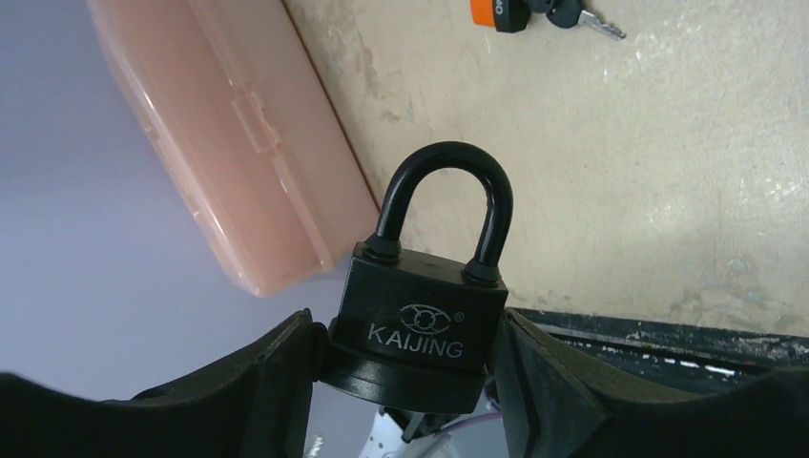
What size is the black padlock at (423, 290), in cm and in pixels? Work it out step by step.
True span: about 8.7 cm
Opposite edges: (393, 405), (462, 143)
Span in the image = sqrt((462 - 393)^2 + (405 - 143)^2) = 271 px
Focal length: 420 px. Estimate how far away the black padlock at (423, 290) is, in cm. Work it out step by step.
Depth = focal length * true span / span in the image = 420 * 8.7 / 271 = 13.5 cm
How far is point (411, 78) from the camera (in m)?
0.43
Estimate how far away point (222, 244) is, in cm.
51.8
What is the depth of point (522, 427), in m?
0.11
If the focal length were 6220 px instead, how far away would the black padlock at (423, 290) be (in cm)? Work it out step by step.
Depth = focal length * true span / span in the image = 6220 * 8.7 / 271 = 199.7 cm
